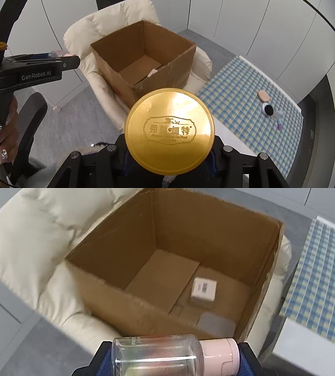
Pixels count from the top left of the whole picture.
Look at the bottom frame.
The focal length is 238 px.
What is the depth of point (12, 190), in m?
0.64
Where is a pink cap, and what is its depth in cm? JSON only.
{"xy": [220, 358], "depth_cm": 10.4}
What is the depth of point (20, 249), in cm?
36.7
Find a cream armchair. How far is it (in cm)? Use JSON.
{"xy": [52, 228], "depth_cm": 43.2}
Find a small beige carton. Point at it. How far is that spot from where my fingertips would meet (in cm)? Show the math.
Where the fingertips would meet: pixel (173, 350), depth ≈ 13.1 cm
Small beige carton: pixel (203, 290), depth ≈ 51.8 cm
Forward = object depth - fingertip depth = 51.8 - 13.1 = 38.7 cm
Right of the fingertips ≈ 6.6 cm
Down from the fingertips ≈ -2.9 cm
Distance = √(forward² + right² + down²) = √(38.7² + 6.6² + (-2.9)²) = 39.4 cm
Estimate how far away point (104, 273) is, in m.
0.47
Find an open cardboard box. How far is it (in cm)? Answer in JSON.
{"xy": [175, 262], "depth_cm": 62.2}
